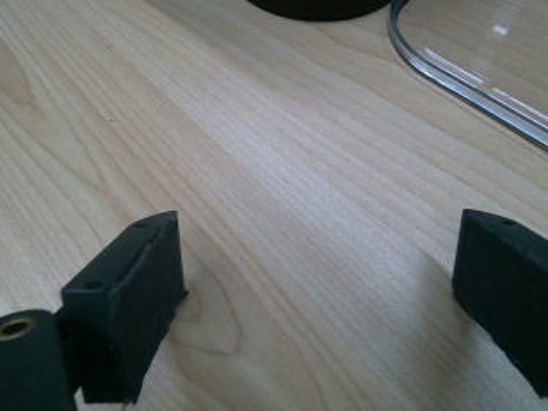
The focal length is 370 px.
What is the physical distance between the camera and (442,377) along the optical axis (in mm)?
91

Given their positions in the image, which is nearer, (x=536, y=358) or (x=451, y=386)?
(x=536, y=358)

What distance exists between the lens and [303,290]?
0.10 m

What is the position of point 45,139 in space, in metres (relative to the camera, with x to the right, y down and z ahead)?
(-0.080, -0.023, 0.132)

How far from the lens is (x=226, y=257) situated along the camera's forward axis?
108 millimetres

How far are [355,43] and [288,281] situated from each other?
105 mm

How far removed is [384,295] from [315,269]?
0.02 meters

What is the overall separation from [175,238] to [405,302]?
0.06 metres

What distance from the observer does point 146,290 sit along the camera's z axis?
0.07 meters

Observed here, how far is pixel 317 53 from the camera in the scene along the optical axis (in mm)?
150

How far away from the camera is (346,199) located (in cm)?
11.7

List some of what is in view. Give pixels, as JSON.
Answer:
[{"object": "clear lid", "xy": [523, 95]}]

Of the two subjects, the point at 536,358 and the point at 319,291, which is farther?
the point at 319,291

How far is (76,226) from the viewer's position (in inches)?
4.53

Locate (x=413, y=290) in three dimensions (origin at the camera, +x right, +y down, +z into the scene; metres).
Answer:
(0.039, 0.023, 0.102)

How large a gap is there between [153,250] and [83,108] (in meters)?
0.09

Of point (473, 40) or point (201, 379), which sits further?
point (473, 40)

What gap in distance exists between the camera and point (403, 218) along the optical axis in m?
0.11
